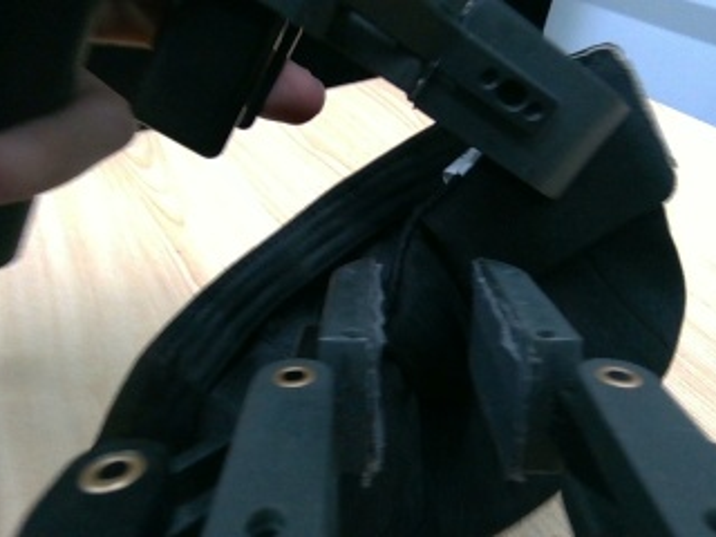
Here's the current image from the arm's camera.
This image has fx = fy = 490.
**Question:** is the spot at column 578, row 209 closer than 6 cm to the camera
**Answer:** Nope

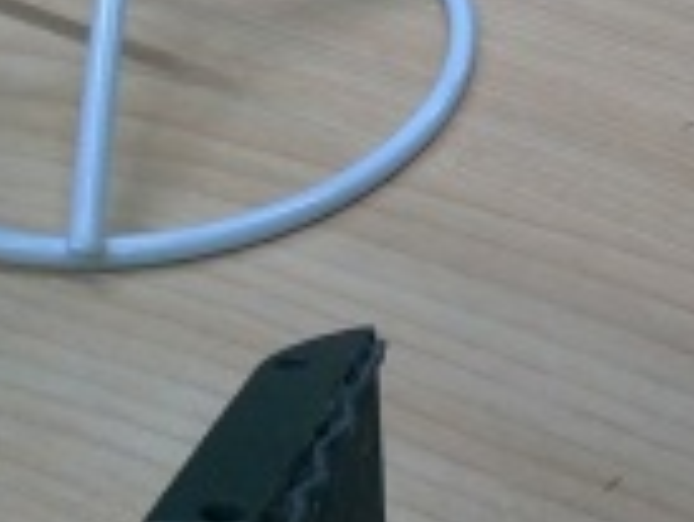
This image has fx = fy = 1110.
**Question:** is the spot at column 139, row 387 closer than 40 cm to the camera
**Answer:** Yep

